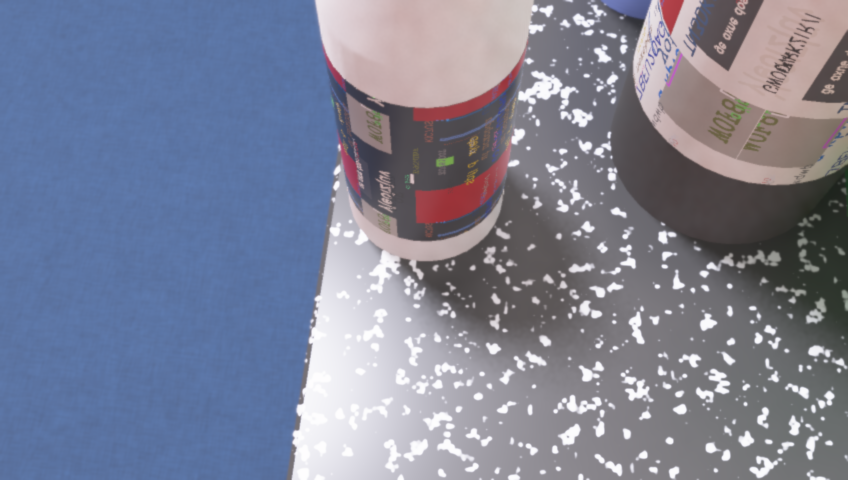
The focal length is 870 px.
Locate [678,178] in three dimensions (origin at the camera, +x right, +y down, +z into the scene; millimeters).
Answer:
(79, -19, 271)

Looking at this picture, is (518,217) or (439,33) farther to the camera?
(518,217)

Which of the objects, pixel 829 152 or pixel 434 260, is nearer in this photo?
pixel 829 152

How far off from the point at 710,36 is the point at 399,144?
0.274 feet

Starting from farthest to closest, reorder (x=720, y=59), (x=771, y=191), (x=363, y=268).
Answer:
(x=363, y=268), (x=771, y=191), (x=720, y=59)

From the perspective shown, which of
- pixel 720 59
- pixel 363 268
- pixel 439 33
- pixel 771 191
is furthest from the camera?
pixel 363 268

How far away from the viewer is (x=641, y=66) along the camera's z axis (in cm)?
26.3

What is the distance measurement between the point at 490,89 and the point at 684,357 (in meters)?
0.116

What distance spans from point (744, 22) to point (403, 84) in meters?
0.083

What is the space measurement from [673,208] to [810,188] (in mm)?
42

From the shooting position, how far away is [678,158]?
26.4 centimetres

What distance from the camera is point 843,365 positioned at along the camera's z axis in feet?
0.895

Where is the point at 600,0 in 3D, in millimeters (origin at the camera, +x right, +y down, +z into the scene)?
(68, -93, 338)

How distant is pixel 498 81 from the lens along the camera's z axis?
0.212 m

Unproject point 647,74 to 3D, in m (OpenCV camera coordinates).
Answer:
(0.066, -0.049, 0.259)

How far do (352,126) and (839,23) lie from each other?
0.391 feet

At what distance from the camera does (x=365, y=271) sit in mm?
288

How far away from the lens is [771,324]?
0.915 ft

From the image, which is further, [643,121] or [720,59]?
[643,121]

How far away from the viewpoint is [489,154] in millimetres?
242

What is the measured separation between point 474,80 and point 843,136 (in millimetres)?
106

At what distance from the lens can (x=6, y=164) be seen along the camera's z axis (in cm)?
126.6

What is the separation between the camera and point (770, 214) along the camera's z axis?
0.896ft
